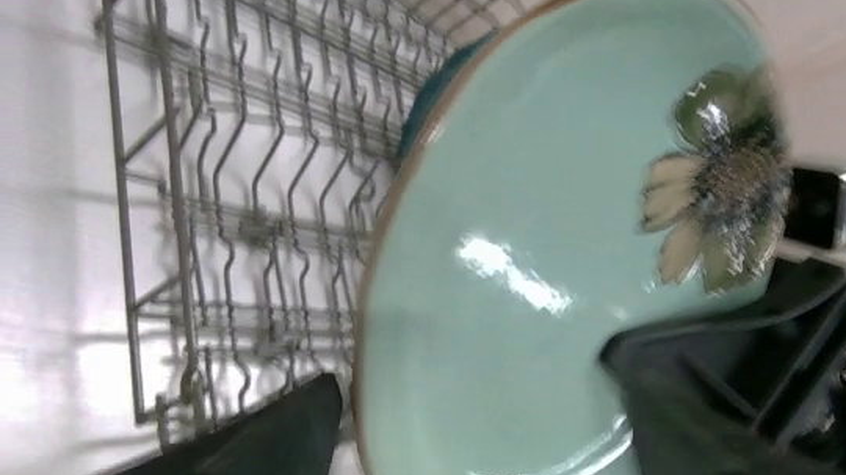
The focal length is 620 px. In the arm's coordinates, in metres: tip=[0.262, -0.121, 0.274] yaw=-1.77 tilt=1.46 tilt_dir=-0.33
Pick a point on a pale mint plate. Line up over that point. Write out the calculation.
Pale mint plate: at (541, 231)
Going straight down, the gripper lands at: (382, 414)
Gap right in the image ≈ 0.024 m
Gap up in the image ≈ 0.058 m
Image right, in the arm's axes = (cos(yaw), sin(yaw)) = (cos(-1.77), sin(-1.77)) = (-0.198, -0.980)
Image up, in the arm's axes = (-sin(yaw), cos(yaw)) = (0.980, -0.198)
Move = gap right · image right + gap up · image up = 0.024 · (-0.198, -0.980) + 0.058 · (0.980, -0.198) = (0.052, -0.035) m
Goal = tip + move = (0.262, -0.121) + (0.052, -0.035) = (0.314, -0.156) m
Length of the move = √(0.052² + (-0.035)²) = 0.063 m
Lined up to begin with (within 0.02 m)? 0.063 ≥ 0.02, so no
